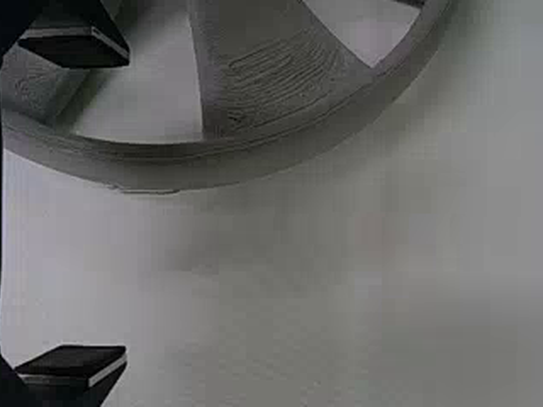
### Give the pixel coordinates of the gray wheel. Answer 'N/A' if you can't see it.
(270, 83)

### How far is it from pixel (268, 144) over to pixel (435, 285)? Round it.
Approximately 12 cm.

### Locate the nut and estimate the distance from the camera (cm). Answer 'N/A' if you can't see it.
N/A

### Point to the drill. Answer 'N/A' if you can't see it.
N/A

